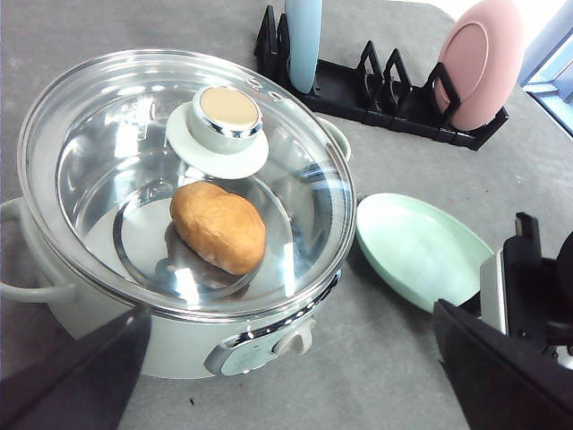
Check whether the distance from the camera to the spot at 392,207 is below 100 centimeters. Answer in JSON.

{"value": true}

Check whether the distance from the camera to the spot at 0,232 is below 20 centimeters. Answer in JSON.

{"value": false}

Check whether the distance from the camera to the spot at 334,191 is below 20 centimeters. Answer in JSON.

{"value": false}

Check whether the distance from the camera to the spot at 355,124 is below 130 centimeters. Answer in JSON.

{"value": true}

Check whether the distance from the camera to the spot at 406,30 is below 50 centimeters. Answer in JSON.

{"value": false}

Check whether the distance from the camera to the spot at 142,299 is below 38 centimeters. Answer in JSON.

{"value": true}

